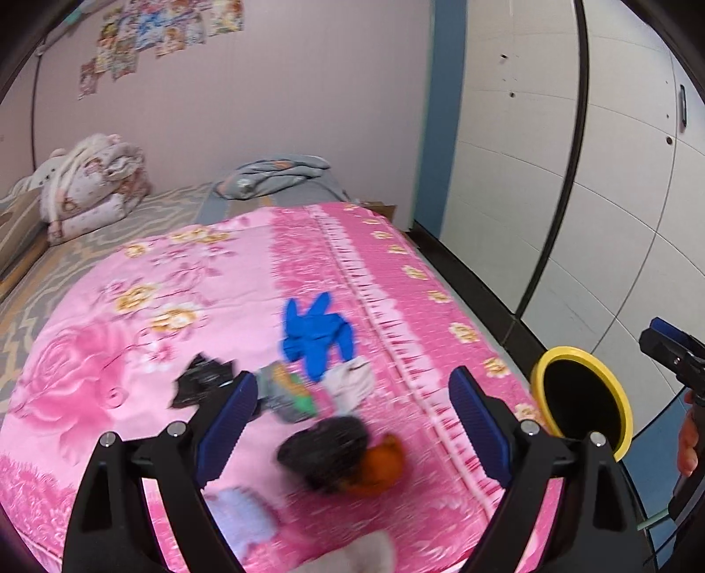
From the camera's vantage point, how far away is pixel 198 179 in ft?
4.51

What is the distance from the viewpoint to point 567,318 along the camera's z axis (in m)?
0.77

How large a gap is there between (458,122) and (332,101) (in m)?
0.74

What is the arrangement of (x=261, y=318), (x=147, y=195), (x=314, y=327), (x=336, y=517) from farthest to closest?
(x=147, y=195), (x=261, y=318), (x=314, y=327), (x=336, y=517)

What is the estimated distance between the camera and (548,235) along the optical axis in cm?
81.2

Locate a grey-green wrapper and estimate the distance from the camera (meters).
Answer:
(287, 395), 0.235 meters

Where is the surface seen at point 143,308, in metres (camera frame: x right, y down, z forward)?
(-0.379, 0.016, 0.384)

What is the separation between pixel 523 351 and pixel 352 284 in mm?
963

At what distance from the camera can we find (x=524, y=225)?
0.93m

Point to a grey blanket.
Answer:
(277, 174)

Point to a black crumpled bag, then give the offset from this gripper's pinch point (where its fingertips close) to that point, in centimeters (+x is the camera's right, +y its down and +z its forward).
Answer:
(201, 381), offset (-17.6, 6.0, 14.0)

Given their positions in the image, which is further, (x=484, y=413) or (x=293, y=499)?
(x=293, y=499)

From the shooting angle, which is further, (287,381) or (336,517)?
(287,381)

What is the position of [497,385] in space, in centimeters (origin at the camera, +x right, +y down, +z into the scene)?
(19.6, 11.5, 31.6)

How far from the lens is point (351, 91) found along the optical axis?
1274 mm

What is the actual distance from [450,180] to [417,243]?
0.60 metres

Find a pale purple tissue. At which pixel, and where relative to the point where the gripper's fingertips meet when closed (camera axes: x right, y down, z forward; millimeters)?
(242, 516), offset (-84, 131, 14)

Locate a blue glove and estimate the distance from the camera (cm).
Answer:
(315, 334), 33.1 cm

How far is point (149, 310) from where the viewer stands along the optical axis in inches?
14.96

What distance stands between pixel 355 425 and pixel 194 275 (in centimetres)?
44.1

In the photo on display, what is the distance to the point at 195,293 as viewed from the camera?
43.1 cm

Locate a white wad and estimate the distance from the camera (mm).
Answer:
(352, 383), 274 mm

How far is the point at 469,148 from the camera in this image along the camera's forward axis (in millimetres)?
1146
